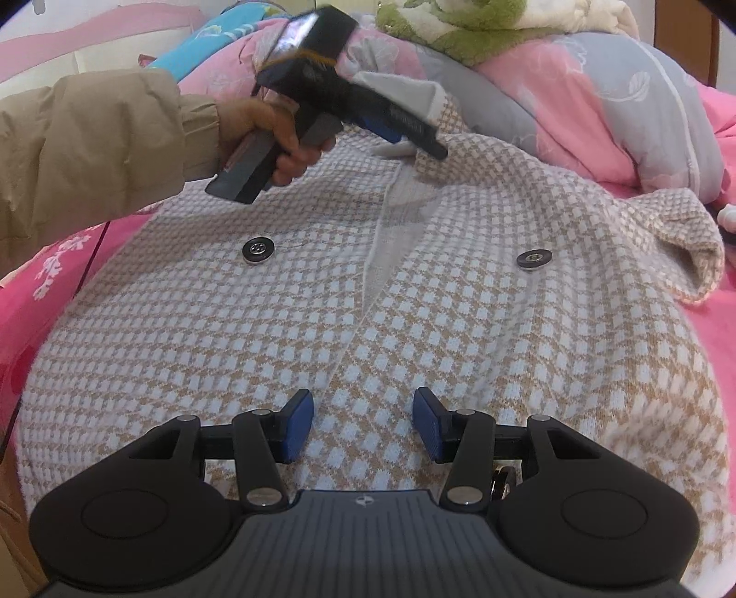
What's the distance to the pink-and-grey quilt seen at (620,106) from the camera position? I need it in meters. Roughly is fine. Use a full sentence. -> From the lens, the pink-and-grey quilt seen at (620,106) is about 0.32 m away.
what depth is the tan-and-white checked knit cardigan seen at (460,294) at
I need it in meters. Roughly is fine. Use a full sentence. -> In this image, the depth of the tan-and-white checked knit cardigan seen at (460,294) is roughly 0.20 m.
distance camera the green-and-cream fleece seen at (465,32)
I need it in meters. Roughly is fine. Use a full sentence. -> The camera is separated from the green-and-cream fleece seen at (465,32) by 0.36 m.
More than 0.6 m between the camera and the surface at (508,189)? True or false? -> False
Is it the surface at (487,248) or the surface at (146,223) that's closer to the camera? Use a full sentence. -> In this photo, of the surface at (487,248) and the surface at (146,223), the one closer to the camera is the surface at (487,248).
